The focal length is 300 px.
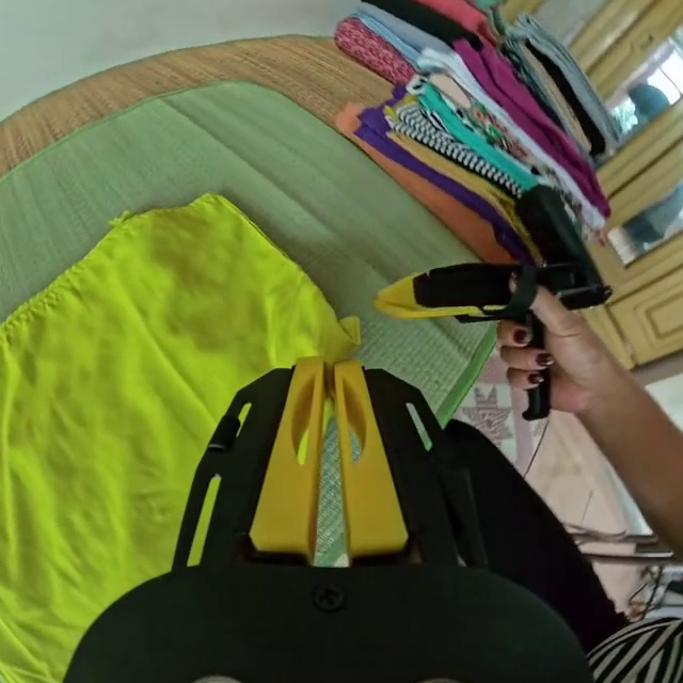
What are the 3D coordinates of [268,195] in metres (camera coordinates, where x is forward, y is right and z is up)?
(0.454, -0.117, 0.239)

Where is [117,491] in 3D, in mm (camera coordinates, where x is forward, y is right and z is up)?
(236, -236, -152)

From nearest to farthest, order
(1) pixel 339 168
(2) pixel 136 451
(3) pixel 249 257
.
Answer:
1. (2) pixel 136 451
2. (3) pixel 249 257
3. (1) pixel 339 168

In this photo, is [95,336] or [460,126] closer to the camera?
[95,336]

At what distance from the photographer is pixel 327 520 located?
0.303 m

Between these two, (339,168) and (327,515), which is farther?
(339,168)

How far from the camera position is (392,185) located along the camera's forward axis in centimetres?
56.1

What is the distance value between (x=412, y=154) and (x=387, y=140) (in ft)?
0.189

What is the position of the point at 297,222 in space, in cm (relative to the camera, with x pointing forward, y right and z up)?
(44.9, -6.8, 18.7)

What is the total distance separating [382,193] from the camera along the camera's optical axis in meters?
0.540

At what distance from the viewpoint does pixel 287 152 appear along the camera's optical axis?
508mm

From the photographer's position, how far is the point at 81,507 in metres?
0.213

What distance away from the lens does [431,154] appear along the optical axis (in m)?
0.524

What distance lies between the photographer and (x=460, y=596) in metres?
0.041

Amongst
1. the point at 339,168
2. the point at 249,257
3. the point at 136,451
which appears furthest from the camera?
the point at 339,168

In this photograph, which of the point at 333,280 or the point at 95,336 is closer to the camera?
the point at 95,336

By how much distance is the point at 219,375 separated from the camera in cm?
31.8

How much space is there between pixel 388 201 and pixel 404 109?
0.697ft

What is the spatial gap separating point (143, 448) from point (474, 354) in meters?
0.485

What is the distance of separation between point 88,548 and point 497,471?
492 mm

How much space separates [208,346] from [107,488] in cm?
19.7

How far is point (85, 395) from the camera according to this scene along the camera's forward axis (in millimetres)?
260

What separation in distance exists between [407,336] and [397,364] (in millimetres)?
47
